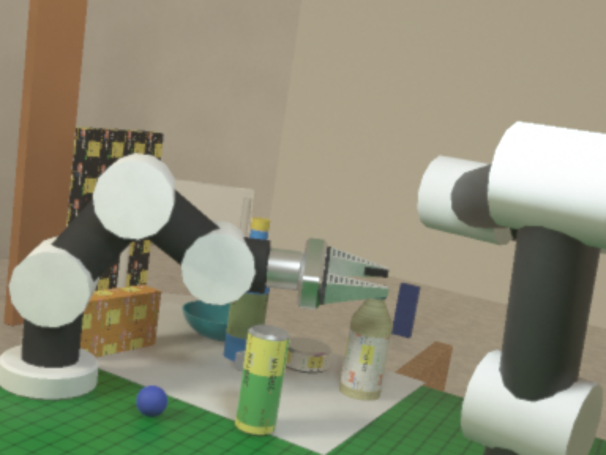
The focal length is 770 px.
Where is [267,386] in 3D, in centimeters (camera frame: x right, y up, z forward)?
(-4.4, -19.8, 95.5)

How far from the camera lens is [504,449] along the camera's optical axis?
758mm

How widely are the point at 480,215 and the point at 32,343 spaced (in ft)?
1.926

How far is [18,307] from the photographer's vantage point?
961 mm

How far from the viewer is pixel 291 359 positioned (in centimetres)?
123.0

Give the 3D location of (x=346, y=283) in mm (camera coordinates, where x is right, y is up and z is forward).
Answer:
(58, -76, 1033)

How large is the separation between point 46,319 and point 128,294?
22.6 cm

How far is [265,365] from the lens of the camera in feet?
3.117

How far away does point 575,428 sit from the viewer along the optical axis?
716 mm

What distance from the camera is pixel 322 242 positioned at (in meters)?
1.099

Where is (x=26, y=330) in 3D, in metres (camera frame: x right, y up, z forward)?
(-0.362, -0.135, 0.999)

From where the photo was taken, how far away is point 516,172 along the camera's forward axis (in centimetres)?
68.4

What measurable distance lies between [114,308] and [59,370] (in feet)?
0.603

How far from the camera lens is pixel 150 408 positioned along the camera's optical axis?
0.960 metres

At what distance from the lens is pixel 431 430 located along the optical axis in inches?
42.45
